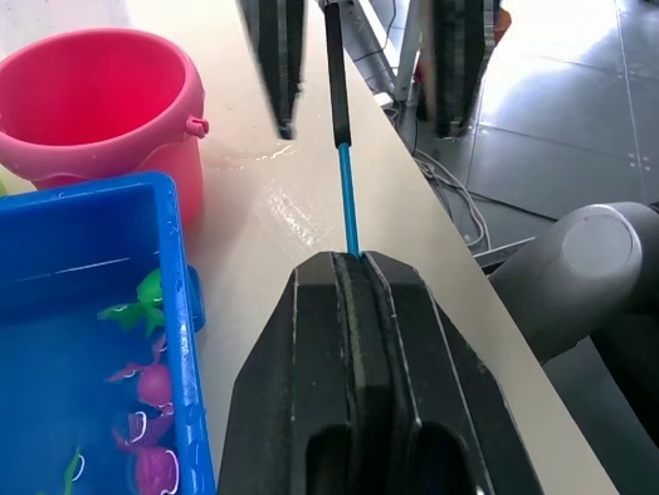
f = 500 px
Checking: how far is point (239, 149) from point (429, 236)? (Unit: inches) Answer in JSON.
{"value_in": 6.5}
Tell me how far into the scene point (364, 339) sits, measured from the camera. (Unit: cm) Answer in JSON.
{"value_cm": 6.5}
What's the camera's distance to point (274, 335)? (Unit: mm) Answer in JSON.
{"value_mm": 69}
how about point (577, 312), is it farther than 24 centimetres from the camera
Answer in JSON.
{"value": true}
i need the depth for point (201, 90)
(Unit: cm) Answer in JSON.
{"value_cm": 29.0}
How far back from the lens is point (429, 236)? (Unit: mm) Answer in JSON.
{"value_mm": 343}
